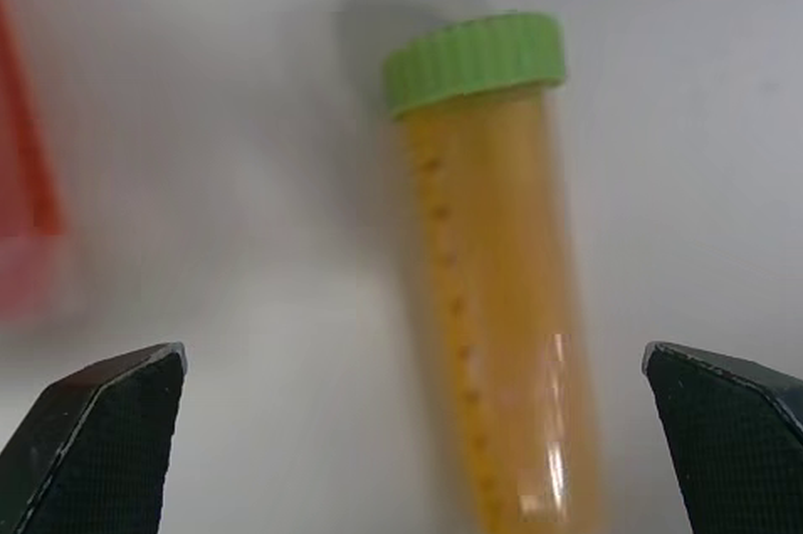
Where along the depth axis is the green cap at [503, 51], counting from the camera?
12 cm
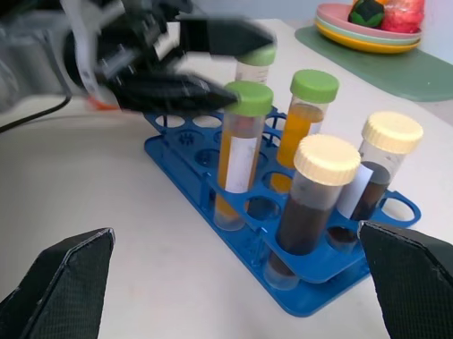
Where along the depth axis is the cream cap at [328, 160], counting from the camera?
18 cm
